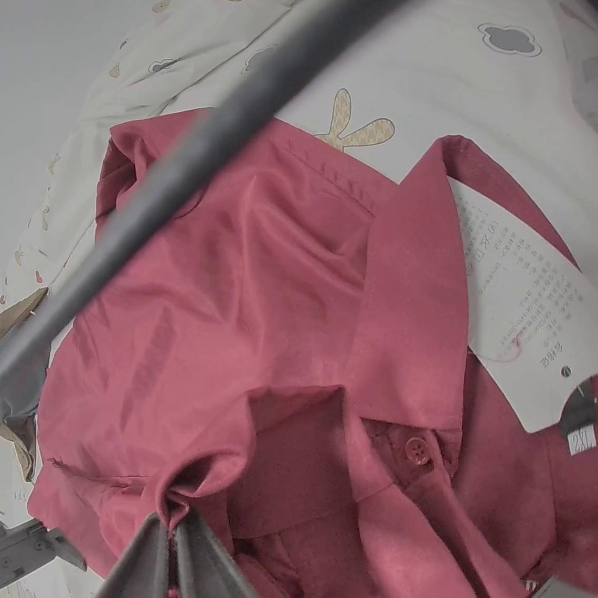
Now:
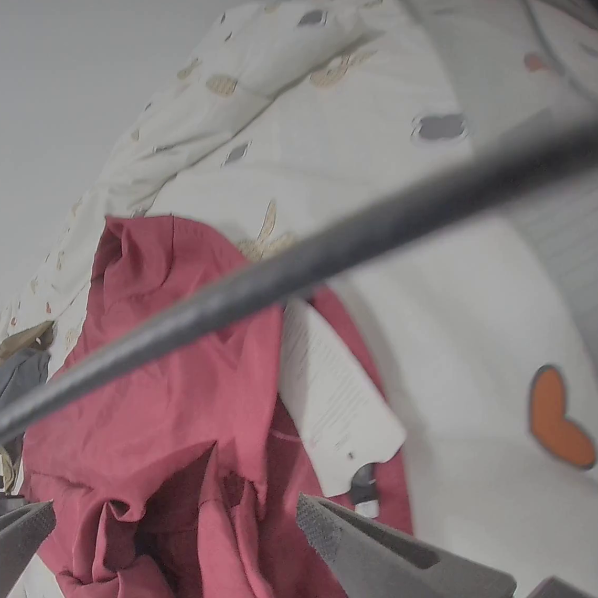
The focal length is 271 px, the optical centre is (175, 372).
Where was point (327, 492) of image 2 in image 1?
[530, 426]
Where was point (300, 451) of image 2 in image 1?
[481, 378]
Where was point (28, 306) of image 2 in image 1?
[15, 279]
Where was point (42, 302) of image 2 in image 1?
[30, 273]
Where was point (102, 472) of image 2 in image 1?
[156, 452]
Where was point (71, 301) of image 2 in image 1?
[64, 262]
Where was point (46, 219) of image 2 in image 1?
[23, 184]
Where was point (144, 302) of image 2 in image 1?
[178, 227]
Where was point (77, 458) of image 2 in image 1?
[114, 437]
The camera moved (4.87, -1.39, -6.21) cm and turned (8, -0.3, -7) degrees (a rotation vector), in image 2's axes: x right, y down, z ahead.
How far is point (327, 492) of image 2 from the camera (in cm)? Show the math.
Match in image 1: (530, 426)
Lens distortion: too large to triangulate
Estimated depth ≈ 10.4 cm
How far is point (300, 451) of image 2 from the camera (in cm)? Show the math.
Match in image 1: (481, 378)
Lens distortion: too large to triangulate
Estimated depth ≈ 12.3 cm
